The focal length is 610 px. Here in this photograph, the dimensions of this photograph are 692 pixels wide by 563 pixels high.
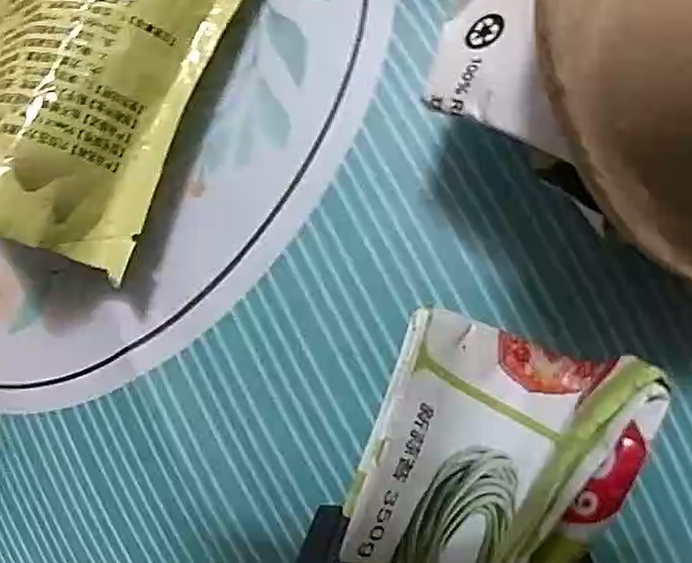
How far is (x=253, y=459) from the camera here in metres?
0.135

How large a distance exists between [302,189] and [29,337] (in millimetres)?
80

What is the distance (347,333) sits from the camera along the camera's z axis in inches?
5.21

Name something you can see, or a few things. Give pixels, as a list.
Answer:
- folded noodle wrapper [504, 490]

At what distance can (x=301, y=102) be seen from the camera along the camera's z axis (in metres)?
0.134

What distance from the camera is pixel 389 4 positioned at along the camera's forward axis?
13.3 centimetres

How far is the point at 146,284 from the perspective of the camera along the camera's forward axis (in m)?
0.139

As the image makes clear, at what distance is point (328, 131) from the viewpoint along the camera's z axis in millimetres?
133

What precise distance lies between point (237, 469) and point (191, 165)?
0.071m

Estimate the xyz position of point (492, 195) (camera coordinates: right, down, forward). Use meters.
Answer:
(0.031, -0.019, 0.130)

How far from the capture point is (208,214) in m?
0.137

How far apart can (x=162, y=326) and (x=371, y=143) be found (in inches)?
2.47

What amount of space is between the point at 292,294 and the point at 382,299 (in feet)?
0.065

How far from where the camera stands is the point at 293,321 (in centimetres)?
13.5

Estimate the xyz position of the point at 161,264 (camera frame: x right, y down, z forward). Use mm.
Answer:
(-43, -5, 139)
